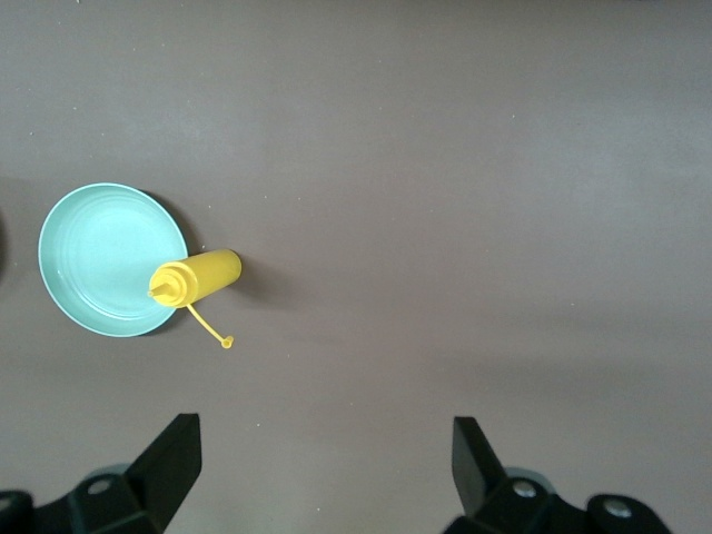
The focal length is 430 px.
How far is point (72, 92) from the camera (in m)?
0.537
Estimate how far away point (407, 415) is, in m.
0.575
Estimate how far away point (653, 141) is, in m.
0.500
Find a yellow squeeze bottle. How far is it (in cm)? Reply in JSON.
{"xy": [181, 283], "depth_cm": 40.5}
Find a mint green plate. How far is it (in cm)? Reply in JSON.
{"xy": [107, 234], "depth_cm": 55.8}
